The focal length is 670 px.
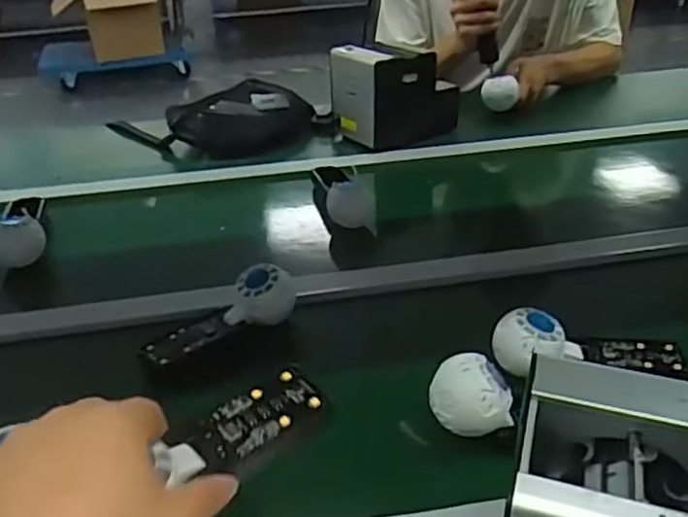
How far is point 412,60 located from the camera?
109.2cm

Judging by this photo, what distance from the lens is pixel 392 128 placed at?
110.8 cm

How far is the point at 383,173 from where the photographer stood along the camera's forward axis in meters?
1.111

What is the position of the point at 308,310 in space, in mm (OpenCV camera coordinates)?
(-40, 57, 739)

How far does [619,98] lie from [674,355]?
1.081 metres

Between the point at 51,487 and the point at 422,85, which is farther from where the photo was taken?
the point at 422,85

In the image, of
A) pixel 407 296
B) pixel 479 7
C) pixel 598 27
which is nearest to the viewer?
pixel 407 296

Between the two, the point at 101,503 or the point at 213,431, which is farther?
the point at 213,431

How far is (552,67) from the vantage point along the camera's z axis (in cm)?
137.2

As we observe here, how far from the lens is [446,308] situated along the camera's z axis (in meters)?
0.826

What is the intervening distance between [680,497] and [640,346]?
24.8cm

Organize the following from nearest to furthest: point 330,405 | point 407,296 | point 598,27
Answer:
point 330,405 < point 407,296 < point 598,27

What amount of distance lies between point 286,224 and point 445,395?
1.721 ft

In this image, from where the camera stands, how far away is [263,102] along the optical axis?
1229 millimetres

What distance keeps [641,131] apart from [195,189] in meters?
0.743

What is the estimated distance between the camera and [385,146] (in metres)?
1.113

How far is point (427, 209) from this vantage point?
1.195 meters

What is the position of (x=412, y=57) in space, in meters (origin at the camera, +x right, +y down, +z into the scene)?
(0.113, -0.329, 1.097)

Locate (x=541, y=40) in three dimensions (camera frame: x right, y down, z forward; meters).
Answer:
(0.435, -0.478, 1.469)

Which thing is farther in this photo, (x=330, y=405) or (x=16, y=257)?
(x=16, y=257)

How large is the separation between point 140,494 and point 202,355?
35.0cm

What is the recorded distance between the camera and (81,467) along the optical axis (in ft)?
0.952

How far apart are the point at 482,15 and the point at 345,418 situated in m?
0.808
